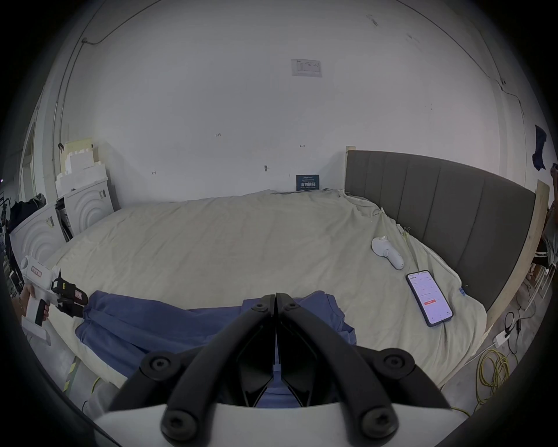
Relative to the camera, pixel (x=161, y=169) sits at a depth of 111cm.
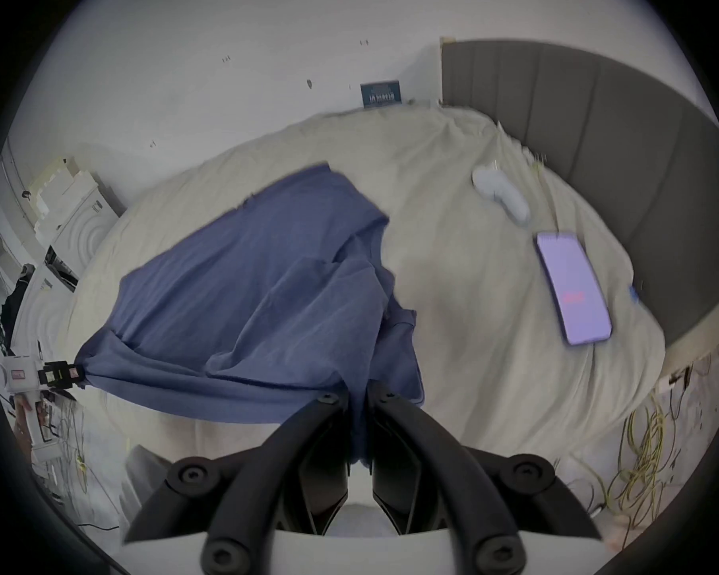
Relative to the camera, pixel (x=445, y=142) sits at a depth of 42cm.
